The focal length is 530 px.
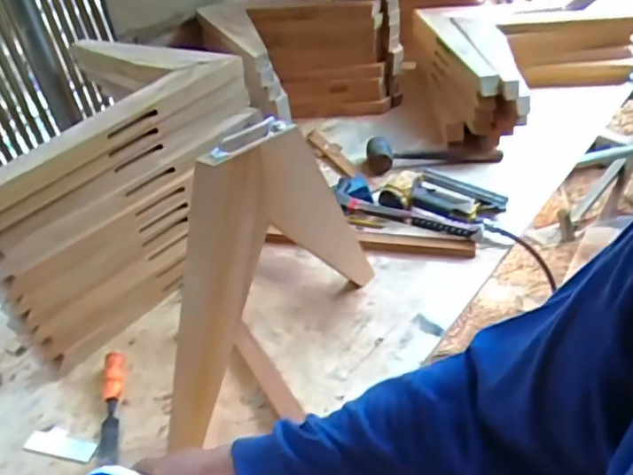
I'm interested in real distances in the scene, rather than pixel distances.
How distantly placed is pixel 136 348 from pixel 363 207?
0.501 metres

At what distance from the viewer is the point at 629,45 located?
5.237 ft

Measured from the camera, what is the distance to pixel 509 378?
1.248ft

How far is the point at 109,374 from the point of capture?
819 mm

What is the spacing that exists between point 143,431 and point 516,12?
1470 mm

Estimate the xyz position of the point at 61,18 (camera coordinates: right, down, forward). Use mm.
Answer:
(-536, -461, 1111)

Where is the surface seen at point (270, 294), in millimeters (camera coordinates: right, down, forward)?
(-82, 103, 952)

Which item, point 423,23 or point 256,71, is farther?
point 423,23

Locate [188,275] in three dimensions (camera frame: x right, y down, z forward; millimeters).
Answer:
(-165, 49, 680)

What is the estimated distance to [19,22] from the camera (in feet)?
3.359

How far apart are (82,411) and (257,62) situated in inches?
27.43

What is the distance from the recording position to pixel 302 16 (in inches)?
52.25

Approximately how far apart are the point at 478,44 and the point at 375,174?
47.3cm

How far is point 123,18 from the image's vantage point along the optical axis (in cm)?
119.0

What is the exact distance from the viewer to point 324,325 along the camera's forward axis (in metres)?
0.905

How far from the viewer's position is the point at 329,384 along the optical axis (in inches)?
31.77

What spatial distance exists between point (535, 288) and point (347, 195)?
1376mm

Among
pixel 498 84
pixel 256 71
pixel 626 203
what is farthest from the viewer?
pixel 626 203

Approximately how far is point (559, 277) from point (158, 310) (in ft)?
5.846

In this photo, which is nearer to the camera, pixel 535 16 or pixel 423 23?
pixel 423 23

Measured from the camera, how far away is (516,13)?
1.537m

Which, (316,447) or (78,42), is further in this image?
(78,42)

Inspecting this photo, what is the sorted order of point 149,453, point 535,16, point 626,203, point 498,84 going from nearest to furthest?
point 149,453
point 498,84
point 535,16
point 626,203
